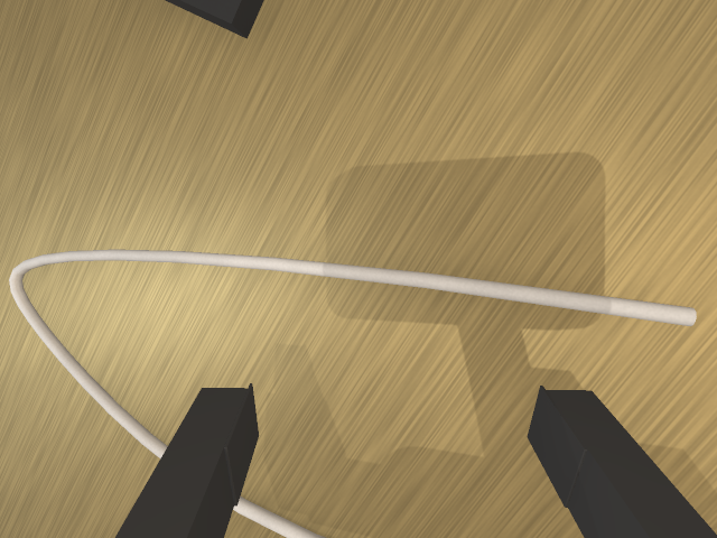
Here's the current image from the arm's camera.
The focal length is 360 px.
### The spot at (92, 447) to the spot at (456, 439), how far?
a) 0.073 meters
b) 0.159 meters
b

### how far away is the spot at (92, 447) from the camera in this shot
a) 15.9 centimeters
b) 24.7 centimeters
a

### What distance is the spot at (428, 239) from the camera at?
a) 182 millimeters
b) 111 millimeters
b

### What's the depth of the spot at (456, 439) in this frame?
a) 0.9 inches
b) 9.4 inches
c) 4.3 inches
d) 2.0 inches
c

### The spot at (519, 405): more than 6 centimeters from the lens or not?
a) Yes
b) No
a

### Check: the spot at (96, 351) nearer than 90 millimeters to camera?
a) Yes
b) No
b

